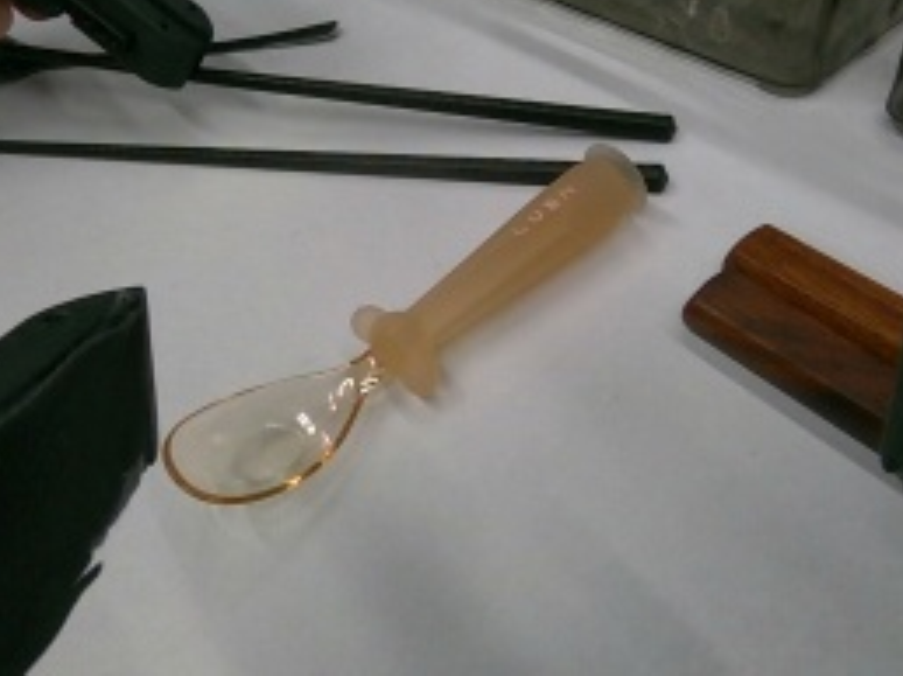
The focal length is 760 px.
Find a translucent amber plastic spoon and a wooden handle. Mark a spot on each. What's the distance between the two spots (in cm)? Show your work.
Translucent amber plastic spoon: pixel (246, 446), depth ≈ 17.0 cm
Wooden handle: pixel (792, 313), depth ≈ 15.8 cm
Difference in the image plane ≈ 12.1 cm
Depth difference = 17.0 - 15.8 = 1.2 cm
Distance = √(difference in the image plane² + depth difference²) = √(12.1² + 1.2²) = 12.2 cm
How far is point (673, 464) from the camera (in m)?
0.149
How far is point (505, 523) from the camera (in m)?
0.147
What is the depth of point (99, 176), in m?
0.257
